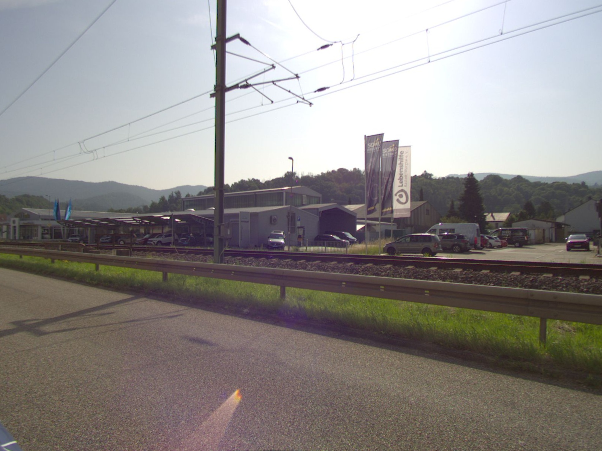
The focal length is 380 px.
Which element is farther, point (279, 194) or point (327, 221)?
point (327, 221)

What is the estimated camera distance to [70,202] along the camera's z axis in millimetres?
64345

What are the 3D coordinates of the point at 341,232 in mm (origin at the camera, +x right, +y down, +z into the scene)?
(6612, 1071, 62733)

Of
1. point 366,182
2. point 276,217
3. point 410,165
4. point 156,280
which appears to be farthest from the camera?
point 276,217

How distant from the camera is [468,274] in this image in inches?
353

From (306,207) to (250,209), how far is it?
34.6ft

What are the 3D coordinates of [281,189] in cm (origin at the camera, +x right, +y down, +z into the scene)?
(-283, -525, 5568)

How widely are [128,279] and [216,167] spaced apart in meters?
4.53

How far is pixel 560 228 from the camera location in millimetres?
81729

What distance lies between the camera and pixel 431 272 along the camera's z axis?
31.4 feet

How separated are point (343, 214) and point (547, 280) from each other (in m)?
55.2

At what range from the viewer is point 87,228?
55418 mm

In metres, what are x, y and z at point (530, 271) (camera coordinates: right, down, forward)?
(5.34, 1.03, 9.14)

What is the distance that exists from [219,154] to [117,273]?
4821 mm

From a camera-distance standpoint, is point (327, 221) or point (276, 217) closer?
point (276, 217)

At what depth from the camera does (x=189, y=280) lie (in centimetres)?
975

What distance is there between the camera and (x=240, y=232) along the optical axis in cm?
3942

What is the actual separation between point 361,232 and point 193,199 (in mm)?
30997

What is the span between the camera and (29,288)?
9605 mm

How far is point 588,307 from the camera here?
423 cm

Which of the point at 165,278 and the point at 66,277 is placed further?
the point at 66,277

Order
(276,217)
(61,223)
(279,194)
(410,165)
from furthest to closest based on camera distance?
1. (61,223)
2. (279,194)
3. (276,217)
4. (410,165)

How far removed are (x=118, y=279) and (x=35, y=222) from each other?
78.7 metres
